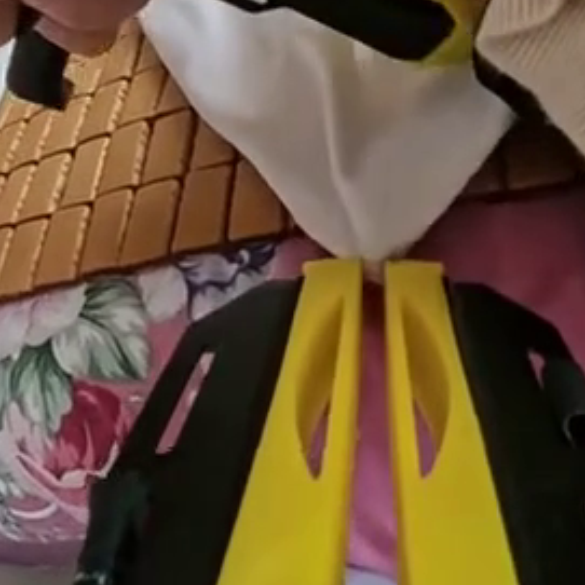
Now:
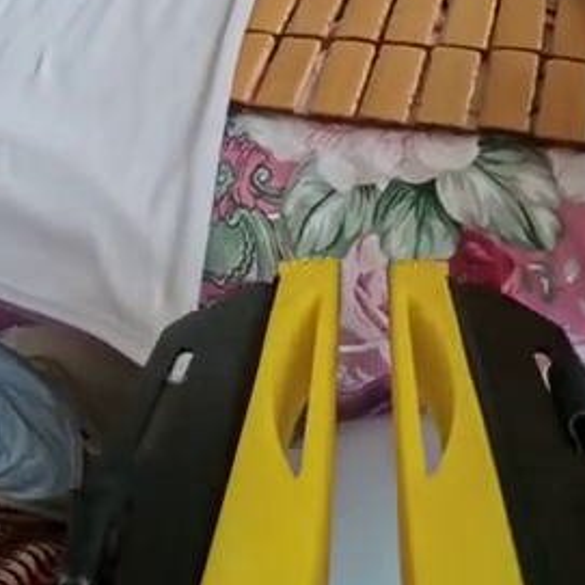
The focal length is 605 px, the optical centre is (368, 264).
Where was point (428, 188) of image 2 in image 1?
[47, 348]
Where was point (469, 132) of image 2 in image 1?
[76, 283]
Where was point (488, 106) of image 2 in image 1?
[89, 253]
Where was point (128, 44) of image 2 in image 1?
out of view
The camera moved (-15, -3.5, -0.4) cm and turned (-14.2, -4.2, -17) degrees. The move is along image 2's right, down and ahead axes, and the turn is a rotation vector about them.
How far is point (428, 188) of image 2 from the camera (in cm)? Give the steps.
In image 1: (47, 348)
Lens distortion: too large to triangulate
Depth by eye ≈ 26.4 cm
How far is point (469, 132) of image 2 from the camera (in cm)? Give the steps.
In image 1: (76, 283)
Lens distortion: too large to triangulate
Depth by eye ≈ 26.8 cm
